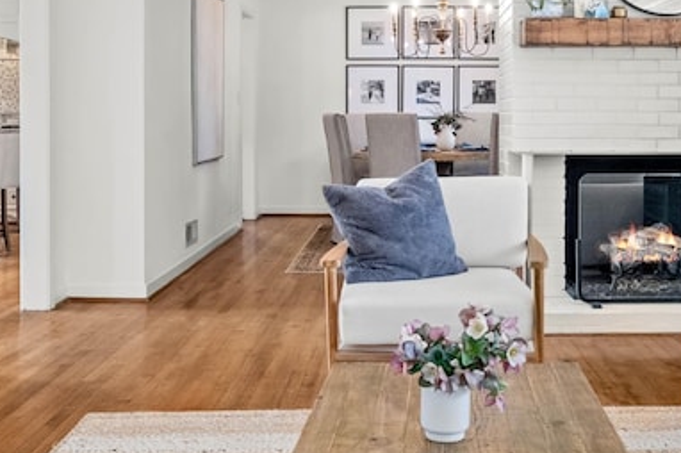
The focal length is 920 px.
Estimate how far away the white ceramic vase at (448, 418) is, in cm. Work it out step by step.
Edges: (441, 389), (441, 443)
Physical span ≈ 11.5 cm
Span in pixels = 443 - 389 = 54 px
Depth = focal length * physical span / span in pixels = 920 * 11.5 / 54 = 195.9 cm
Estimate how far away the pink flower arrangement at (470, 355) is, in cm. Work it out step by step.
Edges: (401, 331), (525, 363)
Physical span ≈ 27.3 cm
Span in pixels = sqrt((525 - 401)^2 + (363 - 331)^2) = 128 px
Depth = focal length * physical span / span in pixels = 920 * 27.3 / 128 = 196.2 cm
